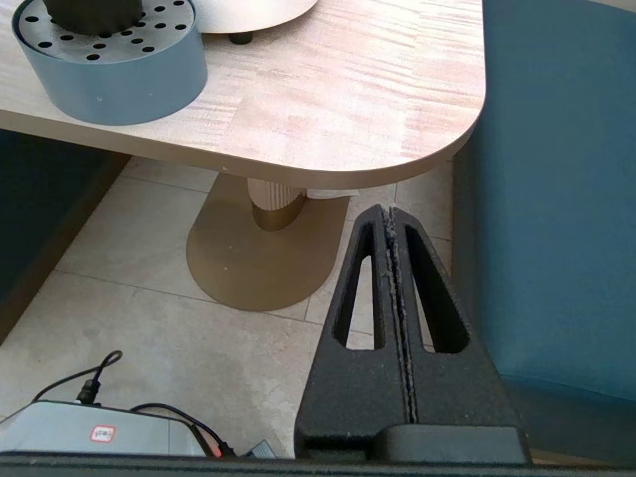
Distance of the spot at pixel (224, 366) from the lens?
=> approximately 37.3 in
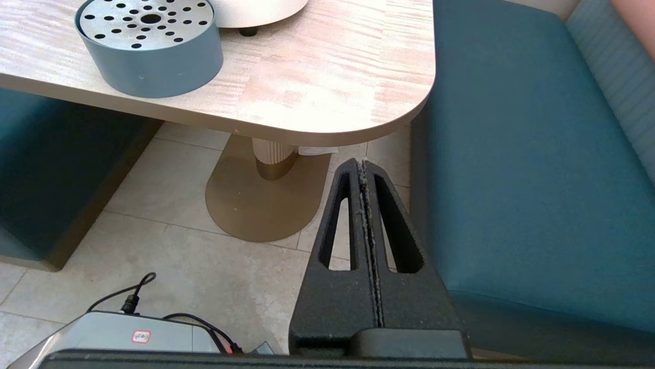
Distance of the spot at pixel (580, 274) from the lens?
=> approximately 23.0 in
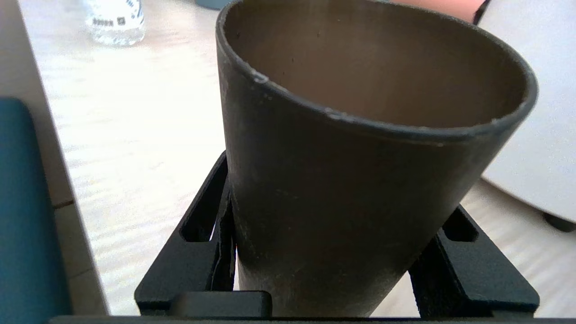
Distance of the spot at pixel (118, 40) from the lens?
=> approximately 16.6 in
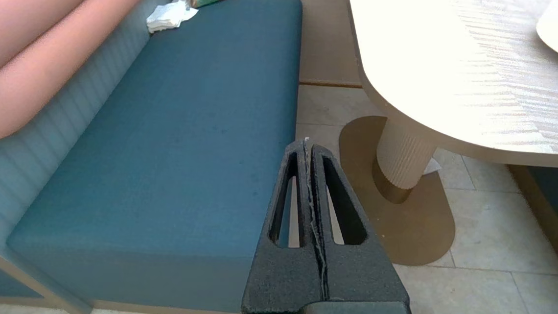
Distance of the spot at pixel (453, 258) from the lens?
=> approximately 40.6 in
